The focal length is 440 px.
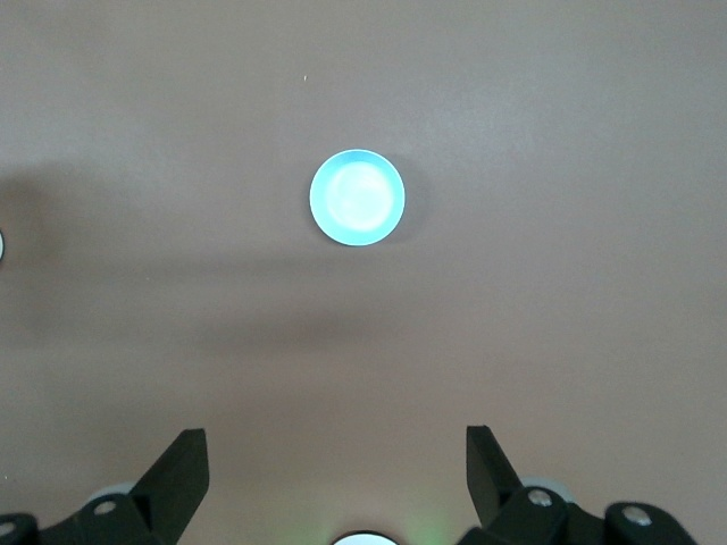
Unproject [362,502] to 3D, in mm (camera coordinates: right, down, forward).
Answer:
(-5, 356, 681)

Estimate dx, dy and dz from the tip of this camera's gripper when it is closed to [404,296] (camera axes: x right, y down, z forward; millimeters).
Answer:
(65, -28, 451)

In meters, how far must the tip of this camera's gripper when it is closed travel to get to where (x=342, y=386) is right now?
0.49

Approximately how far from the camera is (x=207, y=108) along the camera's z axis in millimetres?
583

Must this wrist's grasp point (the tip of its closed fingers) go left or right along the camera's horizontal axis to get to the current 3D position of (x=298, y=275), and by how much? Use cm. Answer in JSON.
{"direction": "left", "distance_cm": 8.5}

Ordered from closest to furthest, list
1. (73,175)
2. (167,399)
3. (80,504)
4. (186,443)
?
1. (186,443)
2. (73,175)
3. (167,399)
4. (80,504)

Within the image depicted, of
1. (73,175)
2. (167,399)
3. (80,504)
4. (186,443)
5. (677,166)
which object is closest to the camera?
(186,443)

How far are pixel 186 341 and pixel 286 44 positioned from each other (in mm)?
435

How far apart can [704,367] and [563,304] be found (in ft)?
0.71

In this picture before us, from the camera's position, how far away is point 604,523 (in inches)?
3.88

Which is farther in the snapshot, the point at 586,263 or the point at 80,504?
the point at 80,504

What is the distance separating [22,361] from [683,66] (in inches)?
39.76

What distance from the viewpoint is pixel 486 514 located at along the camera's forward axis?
0.406 feet

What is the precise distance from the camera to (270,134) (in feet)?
1.92

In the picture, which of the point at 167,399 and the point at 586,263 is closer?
the point at 586,263

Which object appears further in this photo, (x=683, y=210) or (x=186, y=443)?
(x=683, y=210)

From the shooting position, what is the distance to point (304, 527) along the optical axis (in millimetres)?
697

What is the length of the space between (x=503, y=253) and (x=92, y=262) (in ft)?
1.92

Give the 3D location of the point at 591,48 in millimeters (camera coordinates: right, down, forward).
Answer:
(278, -280, 538)

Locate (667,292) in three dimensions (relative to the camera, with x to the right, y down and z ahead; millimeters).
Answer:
(407, 24, 589)

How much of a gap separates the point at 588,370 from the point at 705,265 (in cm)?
20.6

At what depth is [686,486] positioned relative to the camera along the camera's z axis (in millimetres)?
641

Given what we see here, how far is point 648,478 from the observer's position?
642 millimetres

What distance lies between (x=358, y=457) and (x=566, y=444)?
308mm

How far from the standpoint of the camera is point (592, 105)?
550 mm

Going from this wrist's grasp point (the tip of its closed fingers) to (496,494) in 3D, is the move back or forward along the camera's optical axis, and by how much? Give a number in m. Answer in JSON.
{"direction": "back", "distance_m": 0.050}

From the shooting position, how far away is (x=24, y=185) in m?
0.62
